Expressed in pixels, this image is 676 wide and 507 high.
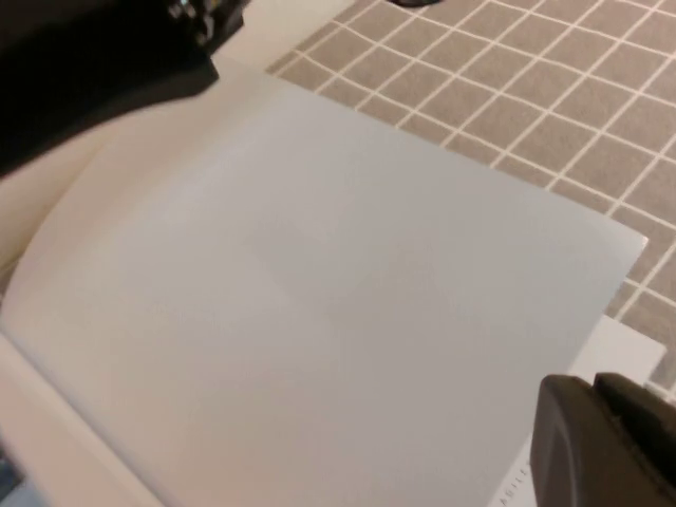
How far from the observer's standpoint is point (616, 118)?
0.49 m

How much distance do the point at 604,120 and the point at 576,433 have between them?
1.513 feet

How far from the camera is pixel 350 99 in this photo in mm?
563

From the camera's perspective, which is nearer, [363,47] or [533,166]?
[533,166]

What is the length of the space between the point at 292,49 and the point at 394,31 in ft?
0.34

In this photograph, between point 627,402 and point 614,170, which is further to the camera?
point 614,170

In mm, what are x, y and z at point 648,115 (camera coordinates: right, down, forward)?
(238, -116, 491)

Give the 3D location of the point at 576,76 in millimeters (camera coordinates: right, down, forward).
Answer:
(201, -160, 539)

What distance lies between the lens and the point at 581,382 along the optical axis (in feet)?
0.35

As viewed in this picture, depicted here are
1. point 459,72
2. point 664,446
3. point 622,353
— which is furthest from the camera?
point 459,72

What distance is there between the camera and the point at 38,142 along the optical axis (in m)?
0.15

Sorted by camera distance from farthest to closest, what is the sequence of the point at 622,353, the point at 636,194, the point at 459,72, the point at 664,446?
the point at 459,72
the point at 636,194
the point at 622,353
the point at 664,446

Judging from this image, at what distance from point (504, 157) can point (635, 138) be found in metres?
0.09

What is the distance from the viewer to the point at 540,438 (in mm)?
112

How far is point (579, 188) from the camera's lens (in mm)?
449

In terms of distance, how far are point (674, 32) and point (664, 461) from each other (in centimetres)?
58.8

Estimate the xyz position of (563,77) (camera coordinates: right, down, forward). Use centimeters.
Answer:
(19.1, -15.9, 54.0)

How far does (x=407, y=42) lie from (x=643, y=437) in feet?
1.89

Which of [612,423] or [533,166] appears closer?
[612,423]

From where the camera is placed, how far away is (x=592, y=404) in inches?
3.85

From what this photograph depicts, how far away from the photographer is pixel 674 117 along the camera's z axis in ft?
1.59

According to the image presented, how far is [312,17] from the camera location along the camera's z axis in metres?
0.62
